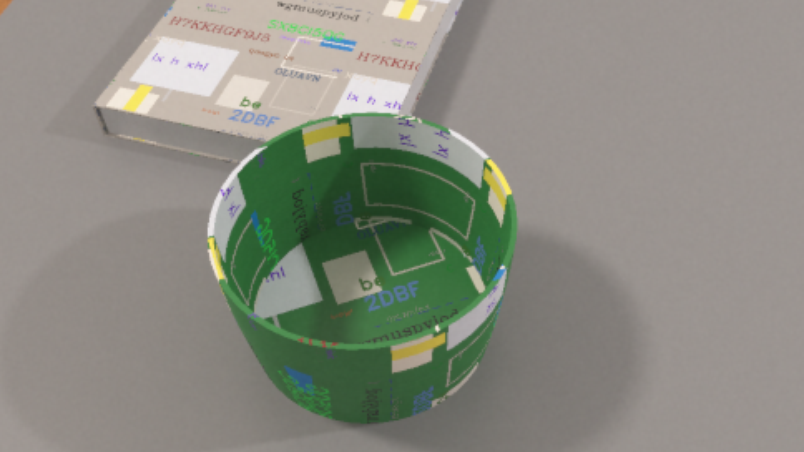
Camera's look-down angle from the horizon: 50 degrees
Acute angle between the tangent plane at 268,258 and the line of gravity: 9 degrees
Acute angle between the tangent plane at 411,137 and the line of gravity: 4 degrees
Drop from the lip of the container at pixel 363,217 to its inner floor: 0.064 m
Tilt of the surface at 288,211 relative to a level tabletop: 83 degrees
